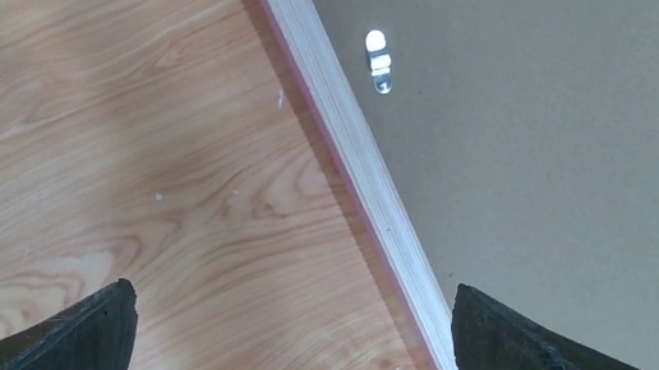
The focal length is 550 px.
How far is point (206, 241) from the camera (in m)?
0.235
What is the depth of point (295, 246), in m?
0.241
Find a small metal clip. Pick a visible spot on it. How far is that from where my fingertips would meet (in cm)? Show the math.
Where the fingertips would meet: at (292, 297), depth ≈ 14.9 cm
Small metal clip: at (376, 38), depth ≈ 22.6 cm
Ahead = object depth - fingertip depth = 22.6 - 14.9 = 7.7 cm
Right of the fingertips ≈ 3.4 cm
Down from the fingertips ≈ -9.7 cm
Distance = √(ahead² + right² + down²) = √(7.7² + 3.4² + (-9.7)²) = 12.8 cm
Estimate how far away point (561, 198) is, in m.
0.253
